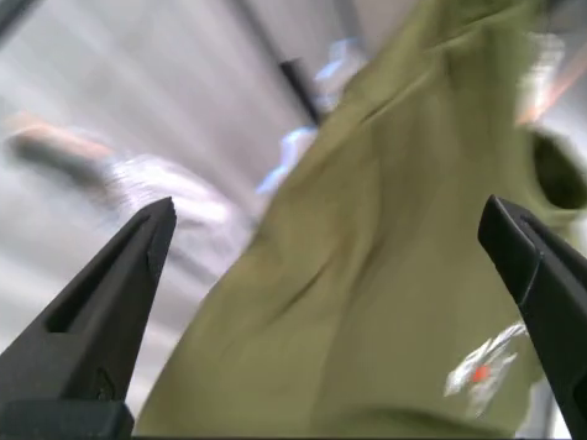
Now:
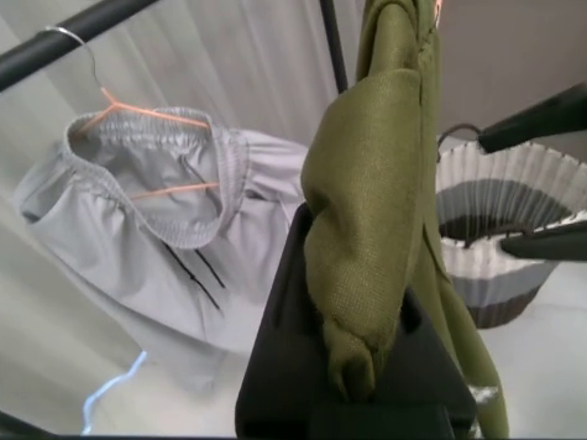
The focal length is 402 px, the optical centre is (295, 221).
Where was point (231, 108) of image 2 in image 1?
[173, 104]
